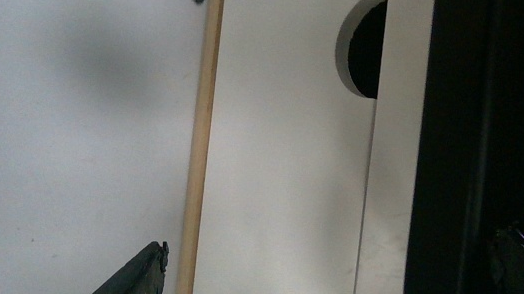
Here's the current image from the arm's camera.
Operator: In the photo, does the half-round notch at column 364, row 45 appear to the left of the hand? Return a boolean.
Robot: false
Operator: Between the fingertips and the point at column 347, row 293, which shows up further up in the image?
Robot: the fingertips
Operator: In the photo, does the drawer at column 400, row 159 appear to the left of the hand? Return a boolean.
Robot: false
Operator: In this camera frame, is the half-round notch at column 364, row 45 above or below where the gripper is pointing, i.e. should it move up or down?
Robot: up
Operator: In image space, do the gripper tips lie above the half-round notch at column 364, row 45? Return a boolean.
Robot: false
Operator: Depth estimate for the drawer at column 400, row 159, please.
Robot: 13.3 cm
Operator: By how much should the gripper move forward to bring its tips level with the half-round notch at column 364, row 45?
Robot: 7.8 cm
